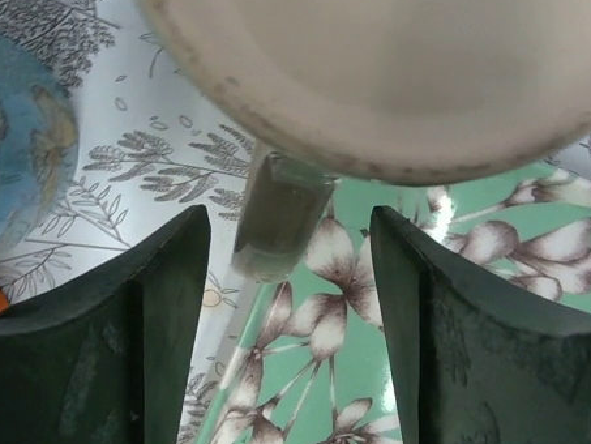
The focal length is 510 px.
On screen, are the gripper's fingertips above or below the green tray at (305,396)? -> Above.
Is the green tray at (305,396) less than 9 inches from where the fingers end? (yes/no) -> Yes.
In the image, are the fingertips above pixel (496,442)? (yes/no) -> Yes.
